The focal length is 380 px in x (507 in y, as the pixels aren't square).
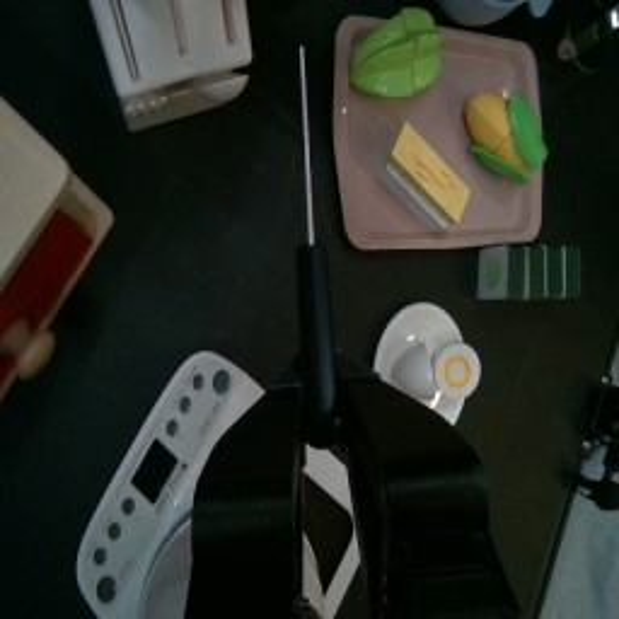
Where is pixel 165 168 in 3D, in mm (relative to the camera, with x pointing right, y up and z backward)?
(-107, 80, -278)

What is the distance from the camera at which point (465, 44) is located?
0.34 metres

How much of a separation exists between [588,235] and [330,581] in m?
0.37

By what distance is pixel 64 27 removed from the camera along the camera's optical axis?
0.26m

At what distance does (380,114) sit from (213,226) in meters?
0.16

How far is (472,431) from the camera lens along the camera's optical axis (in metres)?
0.36

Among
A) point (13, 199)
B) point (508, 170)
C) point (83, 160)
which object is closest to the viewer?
point (13, 199)

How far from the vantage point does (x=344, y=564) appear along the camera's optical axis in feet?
1.06

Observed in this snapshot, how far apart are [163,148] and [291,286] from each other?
4.84 inches

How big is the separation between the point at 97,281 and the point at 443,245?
0.28 metres

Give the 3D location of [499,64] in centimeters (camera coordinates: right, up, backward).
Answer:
(18.0, 17.8, -35.8)

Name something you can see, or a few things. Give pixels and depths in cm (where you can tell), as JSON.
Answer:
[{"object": "paring knife", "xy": [315, 301]}, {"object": "pink tray", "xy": [400, 218], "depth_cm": 32.9}]

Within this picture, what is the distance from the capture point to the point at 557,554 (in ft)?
1.32

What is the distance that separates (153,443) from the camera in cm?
27.4

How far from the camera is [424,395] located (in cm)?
32.3

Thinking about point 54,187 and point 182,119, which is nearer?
point 54,187

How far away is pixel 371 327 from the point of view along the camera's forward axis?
0.33 metres

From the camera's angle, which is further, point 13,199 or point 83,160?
point 83,160
